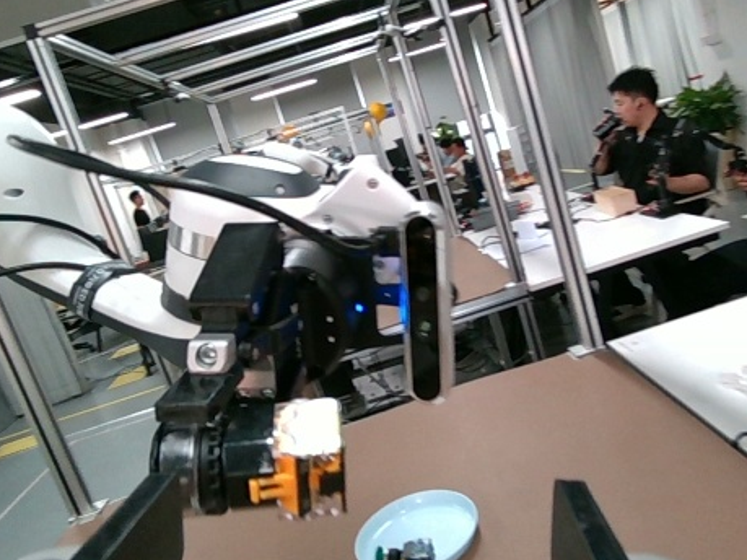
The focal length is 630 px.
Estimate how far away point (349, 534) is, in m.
0.976
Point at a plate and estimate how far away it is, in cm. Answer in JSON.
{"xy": [445, 516], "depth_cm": 93.2}
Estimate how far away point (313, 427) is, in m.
0.332
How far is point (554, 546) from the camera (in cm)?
14.6
